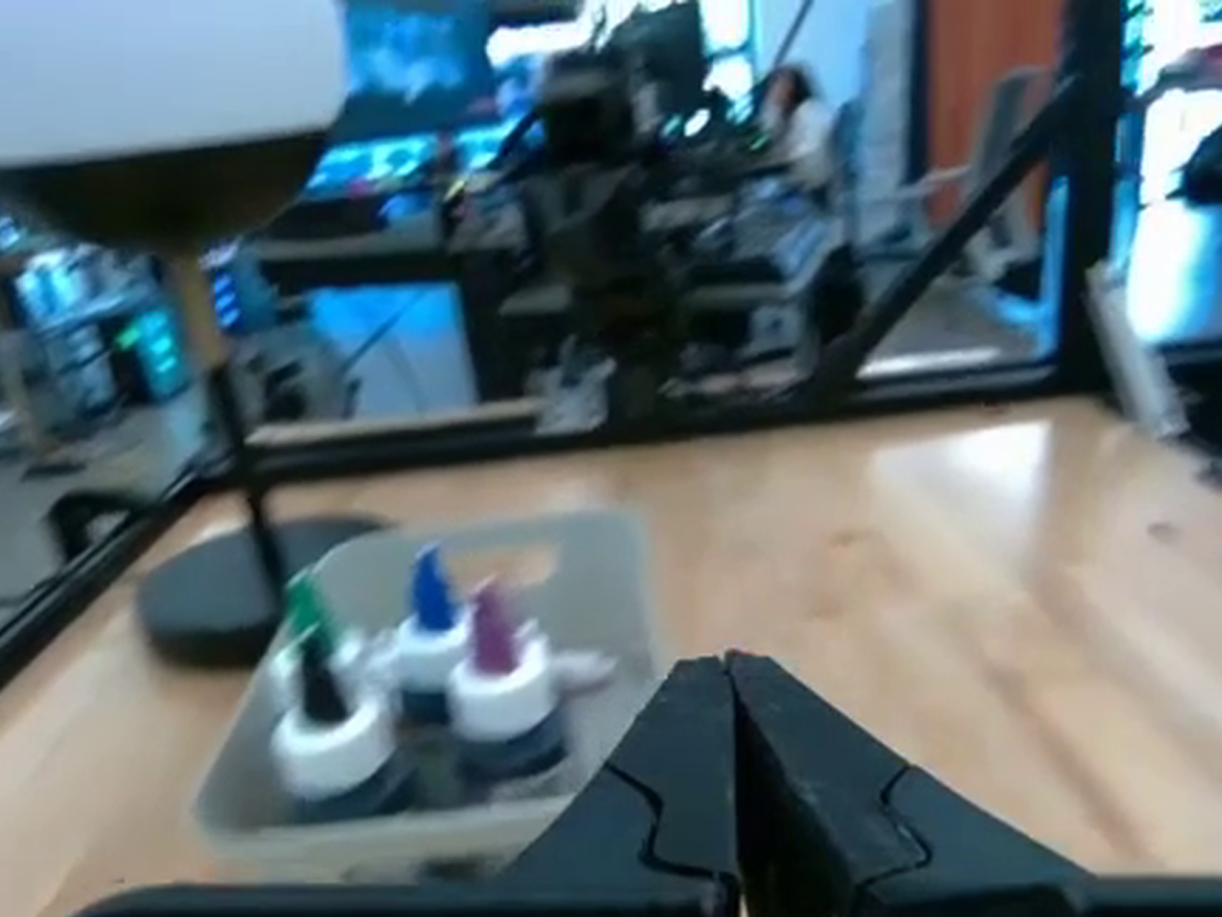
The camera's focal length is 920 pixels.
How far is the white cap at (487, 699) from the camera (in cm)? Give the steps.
Physical span ~ 2.9 cm
Opposite edges: (451, 712), (550, 679)
Apparent span = sqrt((550 - 451)**2 + (712 - 679)**2) = 104 px
Distance = focal length * physical span / apparent span = 920 * 2.9 / 104 = 25.7 cm
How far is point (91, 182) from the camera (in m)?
0.38
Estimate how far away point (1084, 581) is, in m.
0.47
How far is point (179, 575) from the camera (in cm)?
52.7
